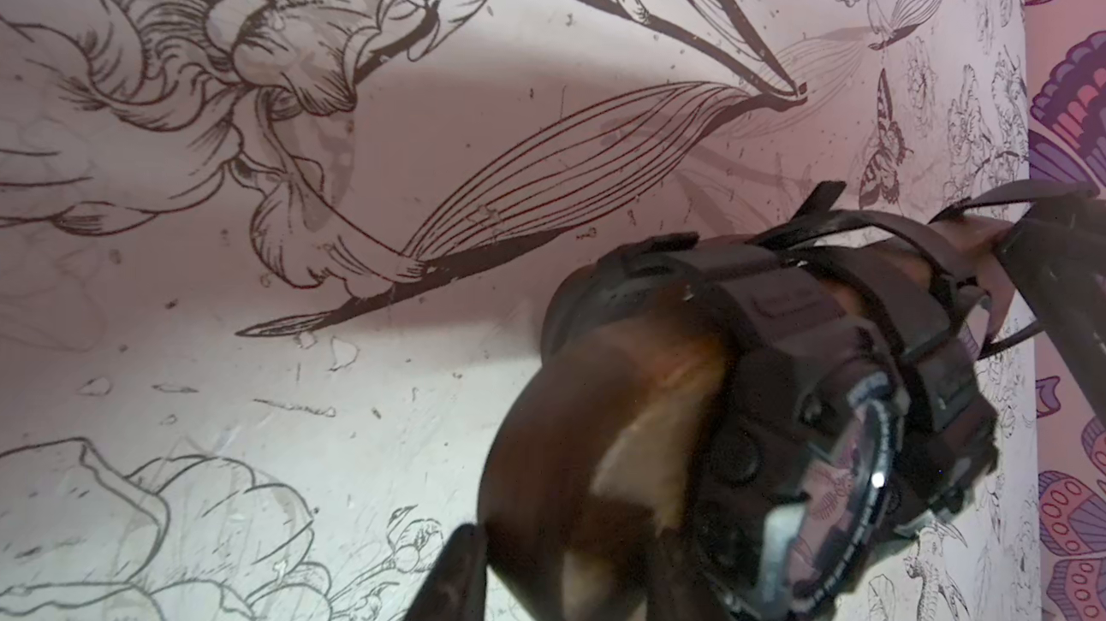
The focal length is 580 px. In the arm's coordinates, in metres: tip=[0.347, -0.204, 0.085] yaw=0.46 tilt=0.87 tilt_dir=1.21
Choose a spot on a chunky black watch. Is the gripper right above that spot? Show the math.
Chunky black watch: pixel (829, 469)
Where the gripper would land: (573, 560)
Error right in the image ≈ 0.030 m
Error up in the image ≈ 0.014 m
Image right, in the arm's axes = (cos(yaw), sin(yaw)) = (cos(0.46), sin(0.46)) = (0.896, 0.444)
Image up, in the arm's axes = (-sin(yaw), cos(yaw)) = (-0.444, 0.896)
Move = error right × image right + error up × image up = 0.030 × (0.896, 0.444) + 0.014 × (-0.444, 0.896) = (0.021, 0.026) m
Goal = tip + move = (0.347, -0.204) + (0.021, 0.026) = (0.368, -0.178) m
Distance to move = √(0.021² + 0.026²) = 0.033 m
Lined up (within 0.02 m)? 0.033 ≥ 0.02, so no
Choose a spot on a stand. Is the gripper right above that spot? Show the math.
Stand: pixel (580, 494)
Where the gripper would land: (573, 560)
Error right in the image ≈ -0.009 m
Error up in the image ≈ 0.014 m
Image right, in the arm's axes = (cos(yaw), sin(yaw)) = (cos(0.46), sin(0.46)) = (0.896, 0.444)
Image up, in the arm's axes = (-sin(yaw), cos(yaw)) = (-0.444, 0.896)
Move = error right × image right + error up × image up = -0.009 × (0.896, 0.444) + 0.014 × (-0.444, 0.896) = (-0.014, 0.009) m
Goal = tip + move = (0.347, -0.204) + (-0.014, 0.009) = (0.333, -0.195) m
Distance to move = √((-0.014)² + 0.009²) = 0.017 m
Lined up (within 0.02 m)? 0.017 < 0.02, so yes
